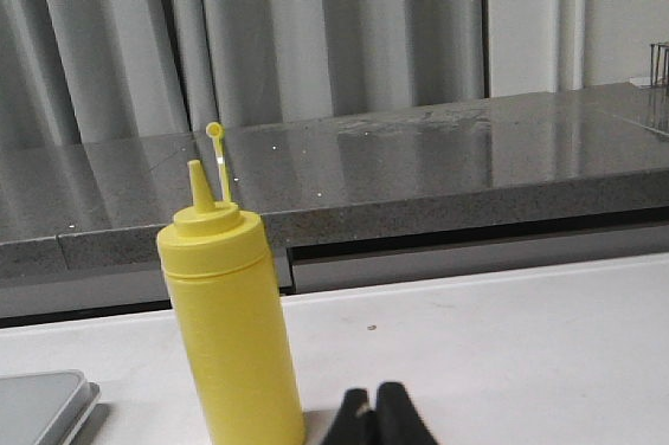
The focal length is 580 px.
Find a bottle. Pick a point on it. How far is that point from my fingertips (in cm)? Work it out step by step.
Where the fingertips would meet: at (387, 430), depth ≈ 11.7 cm
Bottle: at (235, 343), depth ≈ 33.6 cm
Ahead = object depth - fingertip depth = 33.6 - 11.7 = 21.9 cm
Right of the fingertips ≈ -8.2 cm
Down from the fingertips ≈ 1.0 cm
Total distance = √(ahead² + right² + down²) = √(21.9² + (-8.2)² + 1.0²) = 23.4 cm
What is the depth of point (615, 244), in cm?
61.6
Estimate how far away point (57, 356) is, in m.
0.559
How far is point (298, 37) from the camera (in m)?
1.115
